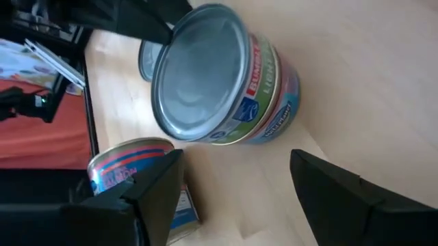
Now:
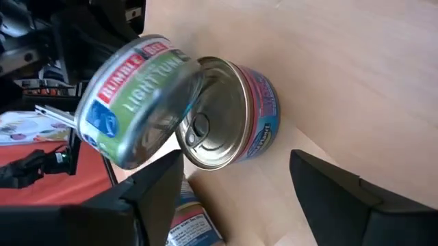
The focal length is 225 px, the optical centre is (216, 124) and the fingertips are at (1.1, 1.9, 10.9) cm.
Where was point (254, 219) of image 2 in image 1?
[236, 206]
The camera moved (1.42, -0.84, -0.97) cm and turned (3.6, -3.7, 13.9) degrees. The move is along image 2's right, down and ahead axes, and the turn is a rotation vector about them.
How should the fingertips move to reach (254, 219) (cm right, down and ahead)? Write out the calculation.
In image 1: (236, 206)
Lens distortion: small
With the camera's turn undone = (236, 206) rotated by (-3.6, 3.7, -13.9) degrees = (273, 214)
Shift in x = 273 − 254 = 19 px
Pixels from centre = 273 − 216 = 57 px
Depth = (focal length × move right − pixels from centre × move ahead) ÷ shift = (225 × 1.42 − 57 × (-0.97)) ÷ 19 = (319.5 − (-55.29)) ÷ 19 = 374.79 ÷ 19 = 19.7 cm
Right of the camera = (x − centre x) × depth ÷ focal length = (254 − 216) × 19.7 ÷ 225 = 3.3 cm
Down from the camera = (y − centre y) × depth ÷ focal length = (219 − 124) × 19.7 ÷ 225 = 8.3 cm
Offset = (right, down, depth) − fingertips = (3.3, 8.3, 19.7) − (1.1, 1.9, 10.9) = (2.2, 6.4, 8.8) cm
Is that point where the fingertips would close? no
